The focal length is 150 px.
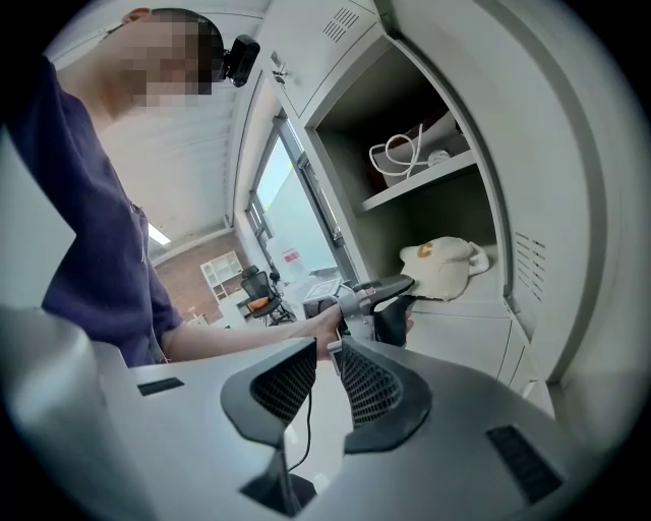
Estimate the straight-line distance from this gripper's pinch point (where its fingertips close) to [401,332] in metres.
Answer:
0.170

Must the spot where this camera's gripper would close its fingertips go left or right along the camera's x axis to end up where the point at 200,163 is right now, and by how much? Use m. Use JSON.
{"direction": "left", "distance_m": 1.763}

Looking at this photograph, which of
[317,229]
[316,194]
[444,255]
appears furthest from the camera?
[317,229]

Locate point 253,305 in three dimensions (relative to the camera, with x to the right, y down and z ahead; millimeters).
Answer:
(-1174, 733, 2304)

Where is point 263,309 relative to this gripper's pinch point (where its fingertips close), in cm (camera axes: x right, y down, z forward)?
(-98.0, 72.8, 217.1)

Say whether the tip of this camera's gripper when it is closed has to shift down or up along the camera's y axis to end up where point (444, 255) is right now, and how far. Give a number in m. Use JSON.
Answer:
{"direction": "up", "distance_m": 0.062}

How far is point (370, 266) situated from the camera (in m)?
0.327

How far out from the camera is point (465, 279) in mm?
219

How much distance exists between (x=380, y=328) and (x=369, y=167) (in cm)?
36.0

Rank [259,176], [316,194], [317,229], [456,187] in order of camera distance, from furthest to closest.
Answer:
[259,176] > [317,229] > [316,194] > [456,187]

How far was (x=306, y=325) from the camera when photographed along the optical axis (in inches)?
8.29

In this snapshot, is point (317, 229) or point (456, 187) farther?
point (317, 229)

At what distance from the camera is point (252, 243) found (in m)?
3.383

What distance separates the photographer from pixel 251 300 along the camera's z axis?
254.0 cm

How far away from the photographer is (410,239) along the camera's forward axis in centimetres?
42.7

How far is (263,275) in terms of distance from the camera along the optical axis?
2662 millimetres

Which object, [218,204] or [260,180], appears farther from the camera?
[218,204]

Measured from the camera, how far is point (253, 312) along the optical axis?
88.99 inches

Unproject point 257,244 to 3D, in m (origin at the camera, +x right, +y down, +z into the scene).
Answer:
(-1.616, -0.374, 3.445)

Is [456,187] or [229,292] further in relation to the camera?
[229,292]

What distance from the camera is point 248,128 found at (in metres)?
1.245

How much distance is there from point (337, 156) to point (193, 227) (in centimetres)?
430.4

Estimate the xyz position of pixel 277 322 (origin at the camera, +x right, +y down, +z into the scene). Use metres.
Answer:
(-0.884, 1.107, 2.591)

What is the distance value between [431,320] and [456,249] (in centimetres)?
14.0

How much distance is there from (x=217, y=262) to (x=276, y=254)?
317.0 centimetres

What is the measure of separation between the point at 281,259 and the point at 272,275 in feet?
6.660

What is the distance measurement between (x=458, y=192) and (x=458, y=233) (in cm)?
13.5
